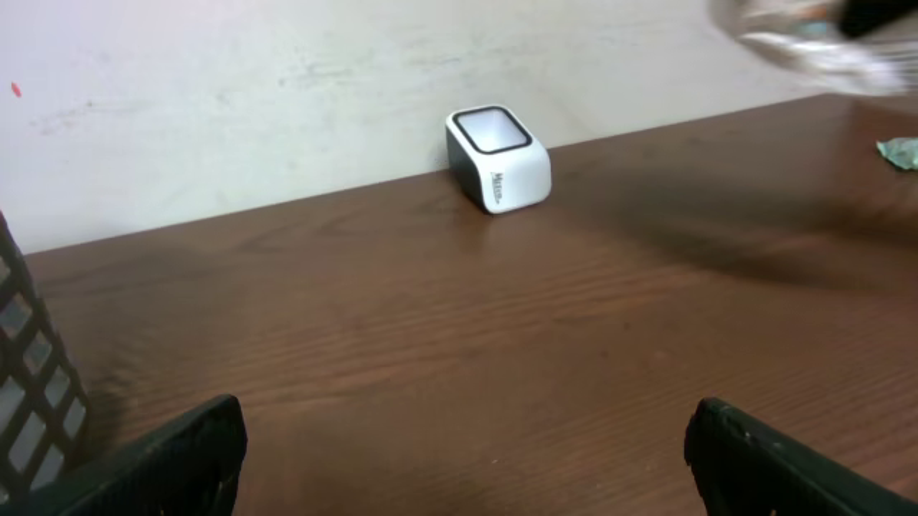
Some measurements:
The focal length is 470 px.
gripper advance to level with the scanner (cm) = 42
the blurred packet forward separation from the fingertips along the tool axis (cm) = 20
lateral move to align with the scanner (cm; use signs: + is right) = 4
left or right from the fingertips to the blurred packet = right
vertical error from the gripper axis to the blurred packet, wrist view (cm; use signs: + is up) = 7
